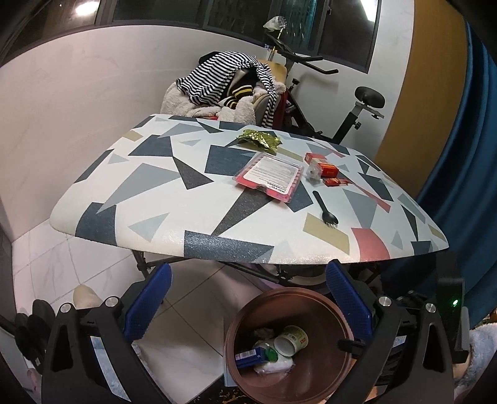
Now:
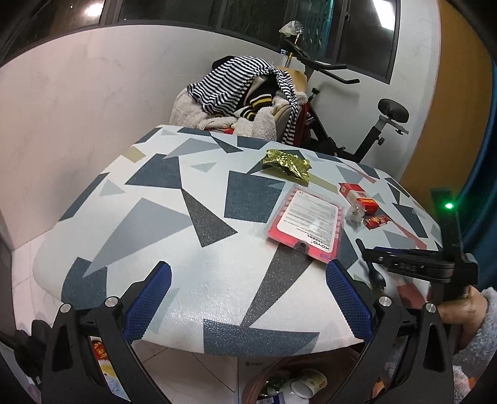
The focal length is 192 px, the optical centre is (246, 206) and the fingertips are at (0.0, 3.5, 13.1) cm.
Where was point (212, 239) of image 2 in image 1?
[195, 185]
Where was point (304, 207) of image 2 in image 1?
[268, 166]
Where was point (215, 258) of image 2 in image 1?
[195, 196]
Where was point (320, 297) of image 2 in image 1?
[275, 223]
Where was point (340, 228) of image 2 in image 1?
[297, 181]
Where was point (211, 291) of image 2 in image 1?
[191, 215]
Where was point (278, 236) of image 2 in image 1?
[243, 182]
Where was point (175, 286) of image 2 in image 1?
[166, 212]
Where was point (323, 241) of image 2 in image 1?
[280, 187]
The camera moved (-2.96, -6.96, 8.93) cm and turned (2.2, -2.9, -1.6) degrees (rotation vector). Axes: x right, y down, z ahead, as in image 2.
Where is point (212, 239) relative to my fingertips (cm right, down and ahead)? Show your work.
Same point in image 1: (195, 185)
Lens distortion: small
Corrected for the turn = (195, 185) rotated by (-2.2, 2.9, 1.6) degrees = (206, 191)
Parallax in y = 191 − 239 = -48 px
Pixels from centre = 191 − 206 = -15 px
Depth = (focal length × move down − pixels from centre × move ahead) / parallax = (192 × (-6.96) − (-15) × 8.93) / (-48) = (-1336.32 − (-133.95)) / (-48) = -1202.37 / (-48) = 25.0 cm
Right of the camera ≈ -4.6 cm
Down from the camera ≈ 4.4 cm
From the fingertips = (right, down, depth) − fingertips = (-4.6, 4.4, 25.0) − (0.0, 3.5, 13.1) = (-4.6, 0.9, 11.9) cm
Between the fingers? no
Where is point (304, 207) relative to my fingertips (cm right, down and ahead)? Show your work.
Same point in image 1: (268, 166)
Lens distortion: small
Corrected for the turn = (268, 166) rotated by (-2.2, 2.9, 1.6) degrees = (279, 174)
Parallax in y = 174 − 207 = -33 px
Pixels from centre = 174 − 206 = -32 px
Depth = (focal length × move down − pixels from centre × move ahead) / parallax = (192 × (-6.96) − (-32) × 8.93) / (-33) = (-1336.32 − (-285.76)) / (-33) = -1050.56 / (-33) = 31.8 cm
Right of the camera ≈ 9.9 cm
Down from the camera ≈ 0.1 cm
From the fingertips = (right, down, depth) − fingertips = (9.9, 0.1, 31.8) − (0.0, 3.5, 13.1) = (9.9, -3.4, 18.7) cm
Between the fingers? no
